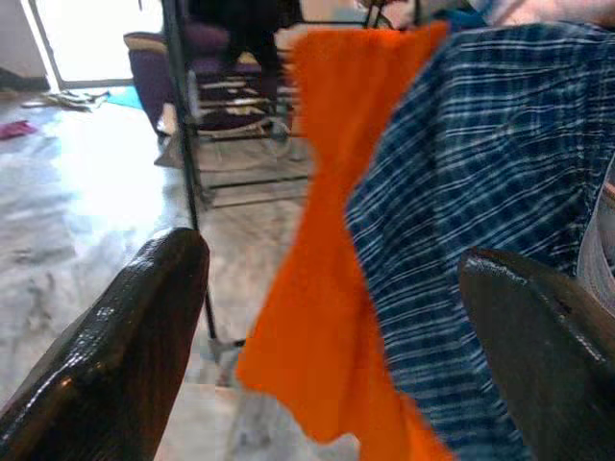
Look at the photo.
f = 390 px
- camera proximity pixel (x=2, y=247) vs pixel (x=149, y=429): Pixel (x=149, y=429)
- estimated depth of pixel (x=502, y=347): 3.2 in
- pixel (x=83, y=279) vs pixel (x=504, y=385) farther: Pixel (x=83, y=279)
- pixel (x=588, y=306) depth: 2.6 in
- viewer distance to pixel (x=161, y=399): 2.8 in
